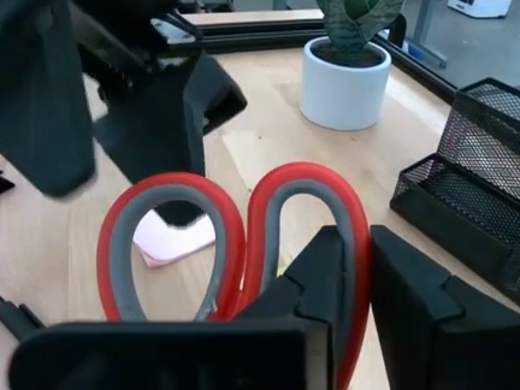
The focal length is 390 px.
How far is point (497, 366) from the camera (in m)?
0.042
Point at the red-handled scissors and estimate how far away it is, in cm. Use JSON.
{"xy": [246, 258], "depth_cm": 9.8}
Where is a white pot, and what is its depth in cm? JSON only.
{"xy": [342, 95], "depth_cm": 40.8}
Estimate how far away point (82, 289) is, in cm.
25.1
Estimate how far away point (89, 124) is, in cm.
9.2
